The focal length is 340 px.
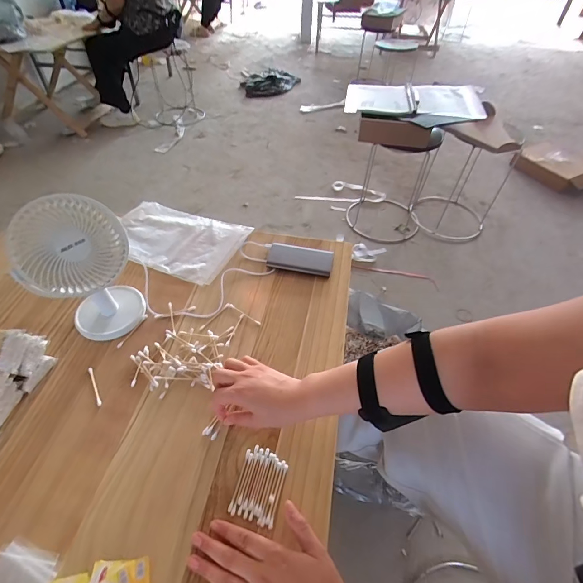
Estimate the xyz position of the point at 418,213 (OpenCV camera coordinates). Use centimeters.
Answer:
(61.7, -37.9, 163.5)

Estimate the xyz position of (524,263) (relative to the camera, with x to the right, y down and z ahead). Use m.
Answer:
(1.005, -0.120, 1.446)

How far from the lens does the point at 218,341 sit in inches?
22.08

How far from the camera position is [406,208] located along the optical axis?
1.661 meters

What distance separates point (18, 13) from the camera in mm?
1891

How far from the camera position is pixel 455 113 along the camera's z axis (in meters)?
1.126

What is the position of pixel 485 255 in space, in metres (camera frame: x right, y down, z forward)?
(0.857, -0.157, 1.477)

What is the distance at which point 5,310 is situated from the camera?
0.602m

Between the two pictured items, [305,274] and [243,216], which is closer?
[305,274]

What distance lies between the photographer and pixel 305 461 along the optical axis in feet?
1.476

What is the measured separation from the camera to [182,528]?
39.6 cm

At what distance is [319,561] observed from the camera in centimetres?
35.6

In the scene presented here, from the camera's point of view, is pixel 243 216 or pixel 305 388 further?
pixel 243 216

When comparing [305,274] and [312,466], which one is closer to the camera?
[312,466]

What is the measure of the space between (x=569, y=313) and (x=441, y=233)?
140.8cm

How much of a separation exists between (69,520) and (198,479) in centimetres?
14.9

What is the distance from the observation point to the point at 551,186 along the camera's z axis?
1629mm

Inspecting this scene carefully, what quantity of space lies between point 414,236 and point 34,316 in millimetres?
1428

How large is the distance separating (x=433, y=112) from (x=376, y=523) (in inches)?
50.23

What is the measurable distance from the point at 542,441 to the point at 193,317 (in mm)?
543

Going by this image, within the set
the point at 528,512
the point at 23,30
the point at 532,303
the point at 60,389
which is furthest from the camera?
the point at 23,30

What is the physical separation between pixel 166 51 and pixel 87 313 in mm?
2342

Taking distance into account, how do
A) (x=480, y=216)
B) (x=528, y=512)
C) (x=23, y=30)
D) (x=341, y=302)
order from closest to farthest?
(x=528, y=512)
(x=341, y=302)
(x=480, y=216)
(x=23, y=30)
